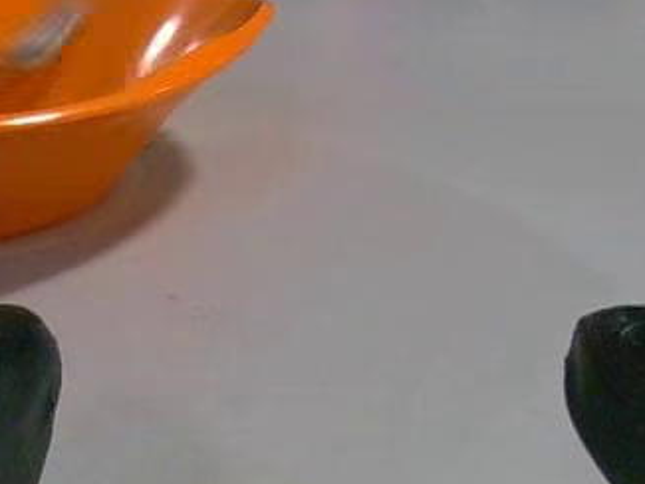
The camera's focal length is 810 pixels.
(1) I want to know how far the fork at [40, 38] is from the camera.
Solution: 308 millimeters
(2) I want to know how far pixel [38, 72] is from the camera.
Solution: 306 millimeters
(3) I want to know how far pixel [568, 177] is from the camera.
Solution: 284 millimeters
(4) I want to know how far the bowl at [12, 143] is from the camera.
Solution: 183 millimeters
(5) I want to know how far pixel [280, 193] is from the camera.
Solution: 273 millimeters
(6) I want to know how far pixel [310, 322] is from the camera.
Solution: 204 millimeters
